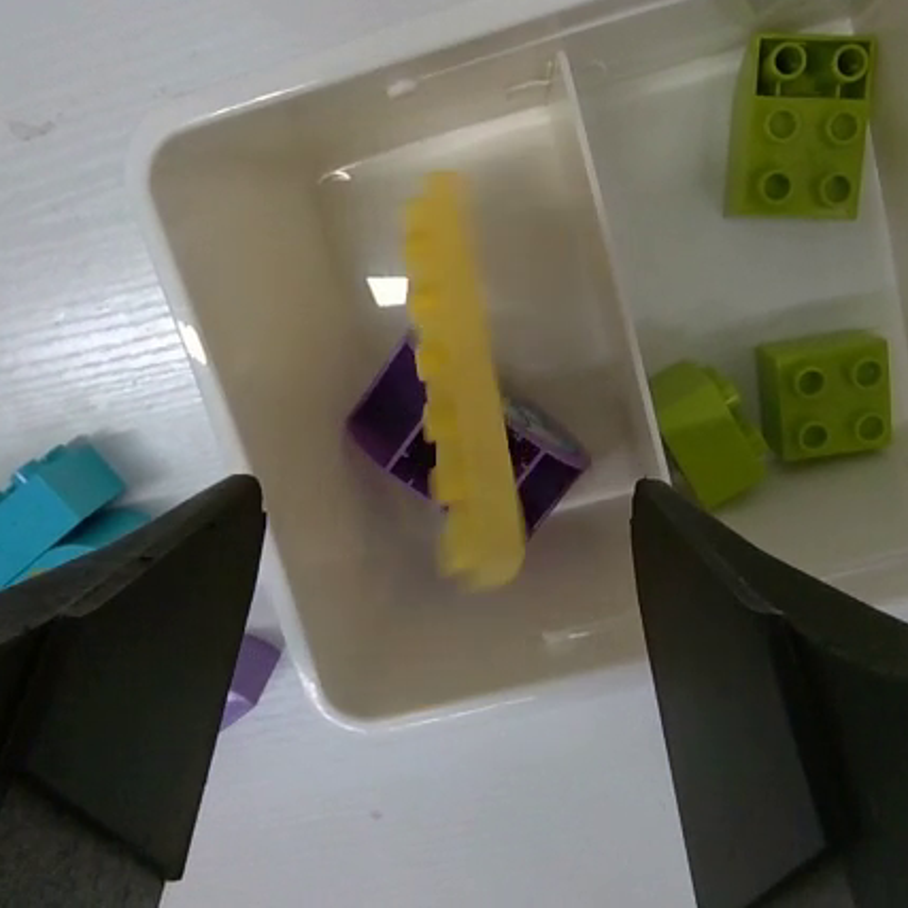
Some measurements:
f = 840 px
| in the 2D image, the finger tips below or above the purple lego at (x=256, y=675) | Above |
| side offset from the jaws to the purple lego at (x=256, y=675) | Left: 0.065 m |
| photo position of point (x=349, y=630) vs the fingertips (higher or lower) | Lower |
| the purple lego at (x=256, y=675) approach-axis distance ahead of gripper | 0.021 m |
